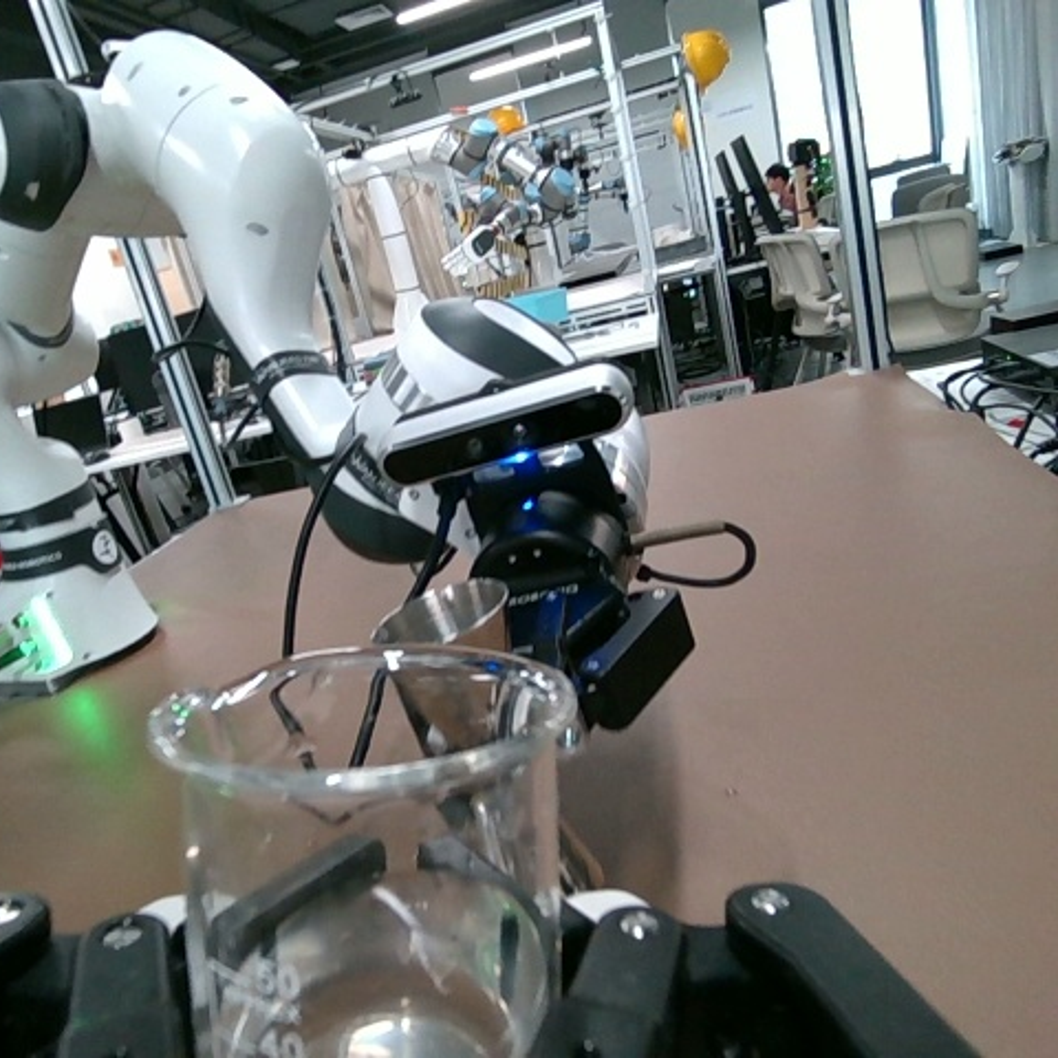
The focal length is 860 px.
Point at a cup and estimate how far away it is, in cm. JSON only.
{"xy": [375, 904], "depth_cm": 9.3}
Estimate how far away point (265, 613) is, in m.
0.988
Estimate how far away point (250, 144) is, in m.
0.566
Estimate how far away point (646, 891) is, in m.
0.430
